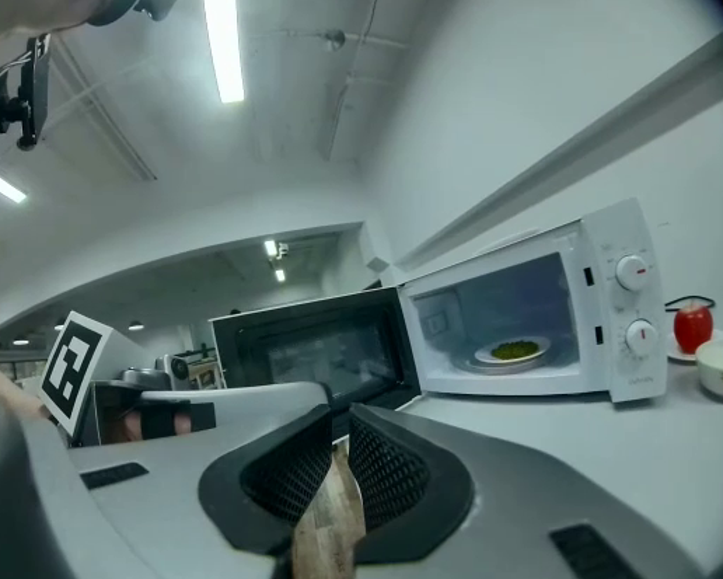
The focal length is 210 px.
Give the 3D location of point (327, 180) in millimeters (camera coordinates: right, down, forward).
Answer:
(-431, -1457, 2630)

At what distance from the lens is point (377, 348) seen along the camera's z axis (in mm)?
404

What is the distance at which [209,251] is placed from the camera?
2129 mm

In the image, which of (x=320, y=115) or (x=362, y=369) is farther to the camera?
(x=320, y=115)

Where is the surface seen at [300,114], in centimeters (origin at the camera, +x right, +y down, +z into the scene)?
(-64.0, -201.3, 198.3)

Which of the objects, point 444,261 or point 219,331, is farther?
point 444,261

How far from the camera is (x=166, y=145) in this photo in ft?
5.20

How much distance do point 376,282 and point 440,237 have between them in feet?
4.33

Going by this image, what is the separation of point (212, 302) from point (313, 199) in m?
2.82

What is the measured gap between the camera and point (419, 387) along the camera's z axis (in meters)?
0.42

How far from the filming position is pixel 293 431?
7.2cm

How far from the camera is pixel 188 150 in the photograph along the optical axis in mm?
1814

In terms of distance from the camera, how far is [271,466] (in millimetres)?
57

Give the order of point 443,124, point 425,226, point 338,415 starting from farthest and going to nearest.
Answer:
1. point 425,226
2. point 443,124
3. point 338,415

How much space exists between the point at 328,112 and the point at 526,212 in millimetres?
2301

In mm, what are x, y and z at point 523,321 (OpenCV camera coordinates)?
(423, 78, 486)

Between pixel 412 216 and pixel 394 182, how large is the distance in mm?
461

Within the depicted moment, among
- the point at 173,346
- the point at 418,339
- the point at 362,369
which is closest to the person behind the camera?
the point at 362,369

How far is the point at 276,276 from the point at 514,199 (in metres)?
3.78

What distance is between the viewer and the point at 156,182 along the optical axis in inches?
74.55

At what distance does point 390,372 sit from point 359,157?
3.02 m

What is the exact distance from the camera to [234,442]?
0.06 m
